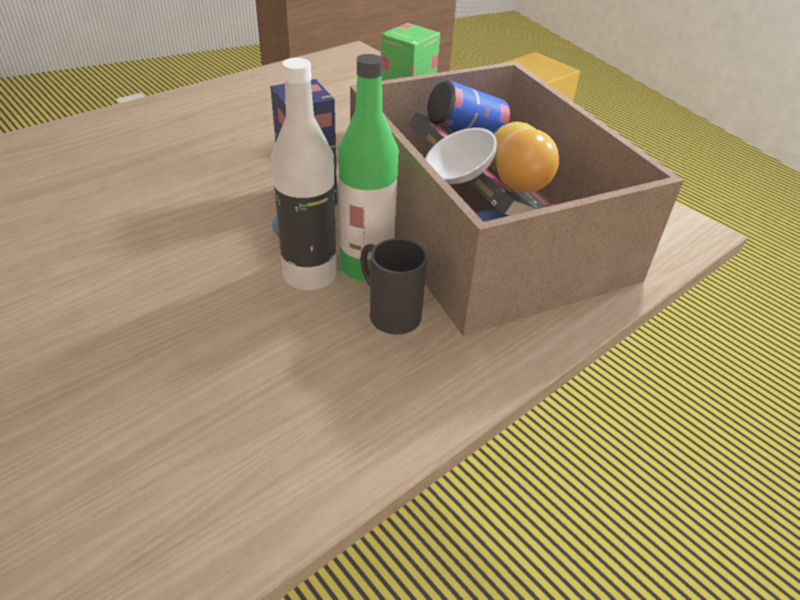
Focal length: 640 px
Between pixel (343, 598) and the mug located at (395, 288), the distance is 997mm.
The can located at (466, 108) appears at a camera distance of 962mm.
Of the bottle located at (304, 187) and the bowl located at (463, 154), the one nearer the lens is the bottle.
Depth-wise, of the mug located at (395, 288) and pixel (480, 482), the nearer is the mug located at (395, 288).
